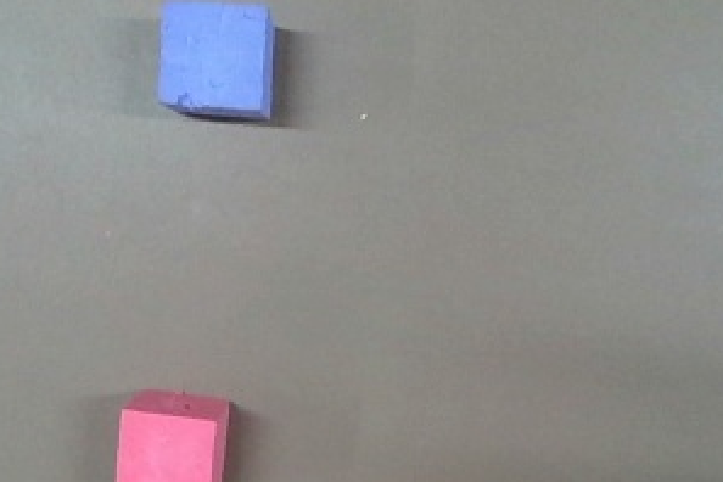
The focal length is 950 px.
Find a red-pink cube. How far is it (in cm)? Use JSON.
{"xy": [169, 432], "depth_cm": 58.5}
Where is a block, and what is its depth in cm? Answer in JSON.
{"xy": [217, 45], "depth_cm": 54.6}
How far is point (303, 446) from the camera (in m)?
0.645
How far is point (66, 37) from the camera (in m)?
0.605
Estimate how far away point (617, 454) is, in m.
0.640
